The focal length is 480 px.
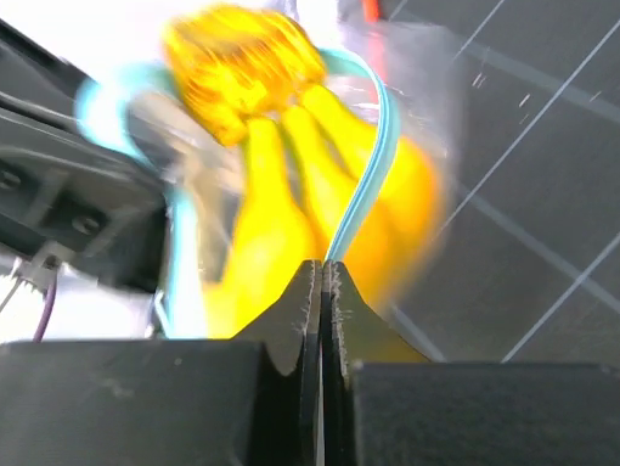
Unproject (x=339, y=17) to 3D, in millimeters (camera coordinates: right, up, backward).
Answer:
(32, 229, -496)

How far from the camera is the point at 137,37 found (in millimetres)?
636

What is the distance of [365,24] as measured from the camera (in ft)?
1.600

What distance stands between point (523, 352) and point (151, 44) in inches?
23.47

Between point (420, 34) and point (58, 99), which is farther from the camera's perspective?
point (420, 34)

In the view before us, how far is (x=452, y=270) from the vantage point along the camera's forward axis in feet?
1.206

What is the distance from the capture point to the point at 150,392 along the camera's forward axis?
0.033 metres

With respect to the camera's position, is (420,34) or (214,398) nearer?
(214,398)

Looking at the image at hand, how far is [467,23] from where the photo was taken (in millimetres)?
428

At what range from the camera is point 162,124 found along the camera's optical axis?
0.153 meters

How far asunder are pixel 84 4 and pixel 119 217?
538 mm

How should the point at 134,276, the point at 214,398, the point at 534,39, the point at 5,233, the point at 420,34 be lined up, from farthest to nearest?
the point at 420,34, the point at 534,39, the point at 134,276, the point at 5,233, the point at 214,398

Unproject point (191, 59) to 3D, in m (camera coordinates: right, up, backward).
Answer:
(-0.043, 0.063, -0.172)

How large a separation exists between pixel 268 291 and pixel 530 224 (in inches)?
10.39

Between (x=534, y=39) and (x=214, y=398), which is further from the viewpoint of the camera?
(x=534, y=39)

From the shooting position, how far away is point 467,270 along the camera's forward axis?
14.20 inches

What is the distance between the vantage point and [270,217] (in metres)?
0.155

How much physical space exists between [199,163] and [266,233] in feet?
0.107

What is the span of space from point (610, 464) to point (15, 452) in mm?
38

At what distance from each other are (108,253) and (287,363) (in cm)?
14.2

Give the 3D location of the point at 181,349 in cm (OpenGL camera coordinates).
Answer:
(-0.9, -0.9, -3.6)

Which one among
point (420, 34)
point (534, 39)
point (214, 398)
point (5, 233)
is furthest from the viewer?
point (420, 34)

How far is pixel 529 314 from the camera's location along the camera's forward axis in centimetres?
32.4
